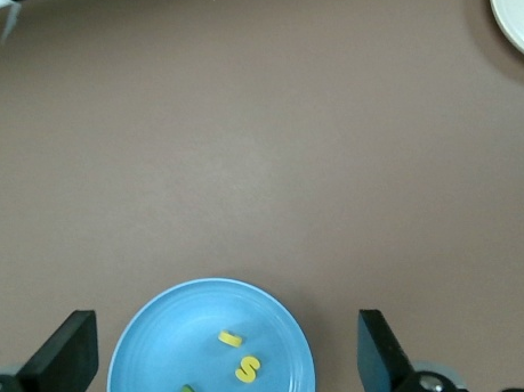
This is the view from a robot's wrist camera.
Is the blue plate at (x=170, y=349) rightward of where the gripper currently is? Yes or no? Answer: no
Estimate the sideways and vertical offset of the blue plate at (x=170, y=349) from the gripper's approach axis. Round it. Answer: left: 8 centimeters, then down: 16 centimeters
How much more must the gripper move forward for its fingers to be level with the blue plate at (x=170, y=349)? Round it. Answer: 26 centimeters
